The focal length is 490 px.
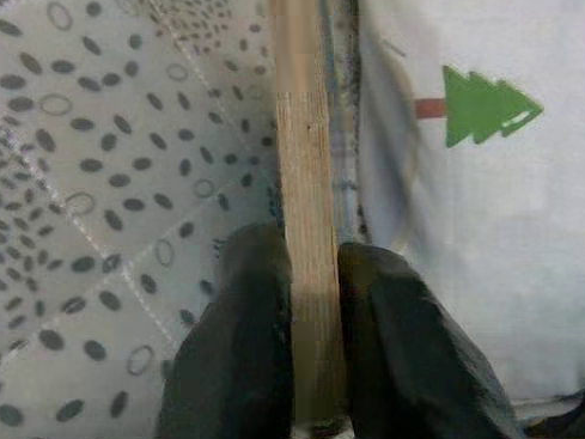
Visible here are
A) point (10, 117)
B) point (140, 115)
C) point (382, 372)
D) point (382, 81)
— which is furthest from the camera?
point (382, 81)

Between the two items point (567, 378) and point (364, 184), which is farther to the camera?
point (364, 184)

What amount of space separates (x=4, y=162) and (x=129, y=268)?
5.4cm

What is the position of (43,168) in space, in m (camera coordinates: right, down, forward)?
(-0.085, -0.017, 0.162)

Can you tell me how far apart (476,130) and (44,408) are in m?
0.207

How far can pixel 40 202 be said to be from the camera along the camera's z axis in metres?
0.159

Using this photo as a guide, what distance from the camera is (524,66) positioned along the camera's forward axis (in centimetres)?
22.9

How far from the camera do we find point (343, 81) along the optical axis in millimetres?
310

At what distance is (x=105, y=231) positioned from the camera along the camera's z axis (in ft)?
0.564

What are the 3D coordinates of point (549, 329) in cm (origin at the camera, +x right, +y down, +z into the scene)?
(11.7, 5.0, 22.2)

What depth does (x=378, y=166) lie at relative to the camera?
11.17 inches

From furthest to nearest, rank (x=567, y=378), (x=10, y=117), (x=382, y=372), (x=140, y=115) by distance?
(x=567, y=378) > (x=140, y=115) > (x=10, y=117) > (x=382, y=372)

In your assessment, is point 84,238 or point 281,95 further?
point 84,238

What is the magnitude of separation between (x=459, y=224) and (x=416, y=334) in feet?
0.578

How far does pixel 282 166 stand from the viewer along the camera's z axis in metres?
0.092

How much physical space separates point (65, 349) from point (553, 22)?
0.829ft

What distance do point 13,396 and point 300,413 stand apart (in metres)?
0.107

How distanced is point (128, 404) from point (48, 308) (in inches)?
1.68

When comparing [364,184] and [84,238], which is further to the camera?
[364,184]

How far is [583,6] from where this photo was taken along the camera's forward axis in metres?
0.236

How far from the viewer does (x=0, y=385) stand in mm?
140

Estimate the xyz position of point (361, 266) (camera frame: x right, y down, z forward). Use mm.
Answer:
(11, 8, 81)

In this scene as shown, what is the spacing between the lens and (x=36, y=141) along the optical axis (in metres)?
0.162
